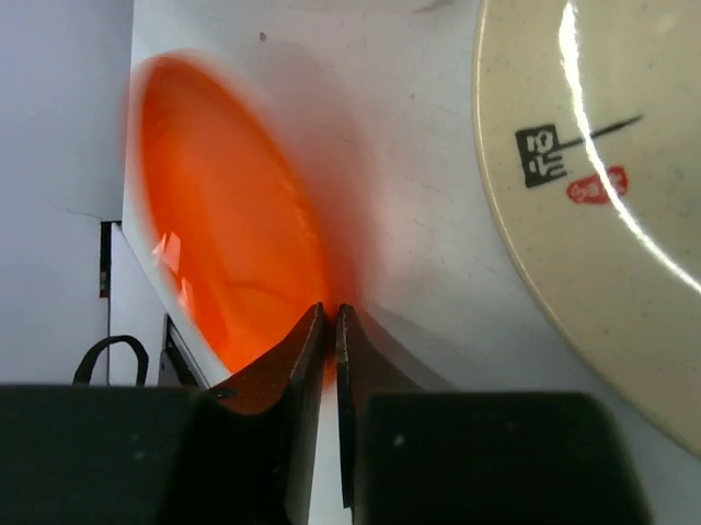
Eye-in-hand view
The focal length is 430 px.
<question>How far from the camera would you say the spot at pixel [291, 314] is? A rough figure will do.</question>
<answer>Around 0.18 m.</answer>
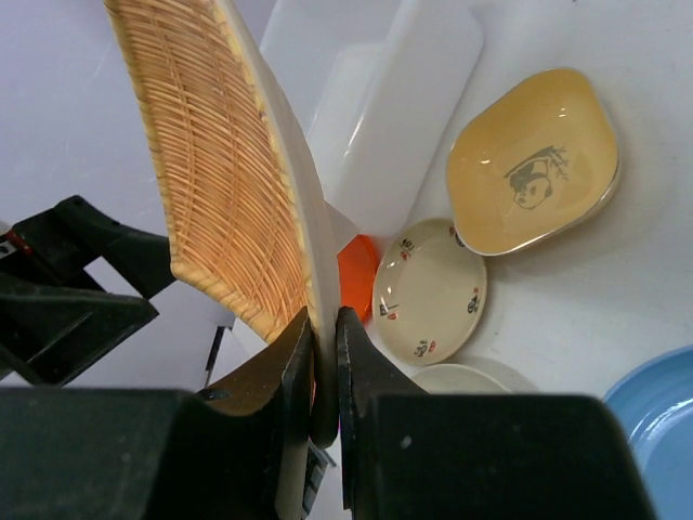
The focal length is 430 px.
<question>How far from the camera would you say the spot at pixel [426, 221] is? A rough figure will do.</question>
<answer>Around 0.45 m.</answer>
